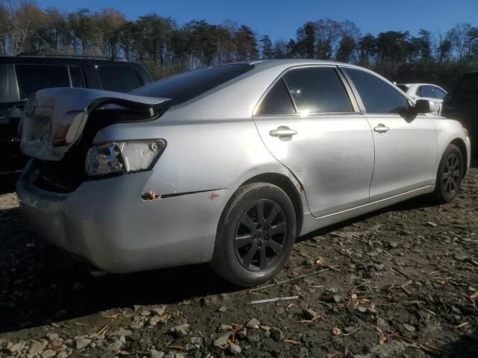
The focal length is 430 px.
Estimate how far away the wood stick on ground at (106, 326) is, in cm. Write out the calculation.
Edge pixels: (117, 313), (96, 336)
Actual size ≈ 17.6 cm
Size in pixels = √((117 - 96)² + (336 - 313)²) = 31 px
Distance = focal length × actual size / size in pixels = 430 × 17.6 / 31 = 244.1 cm
